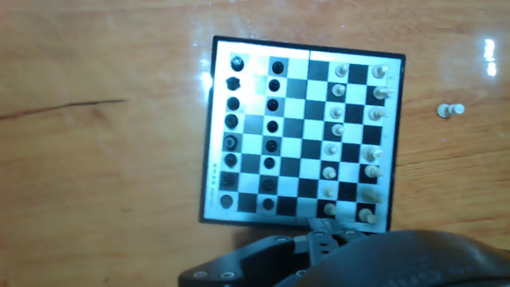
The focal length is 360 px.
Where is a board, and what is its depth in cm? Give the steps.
Pixel: (272, 120)
Edge pixels: (206, 128), (396, 143)
Size in pixels = √((396 - 206)² + (143 - 128)²) = 191 px
Actual size ≈ 21.9 cm
Distance = focal length · actual size / size in pixels = 360 · 21.9 / 191 = 41.3 cm
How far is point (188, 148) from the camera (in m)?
0.421
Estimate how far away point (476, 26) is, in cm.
43.1
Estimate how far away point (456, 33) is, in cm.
43.0
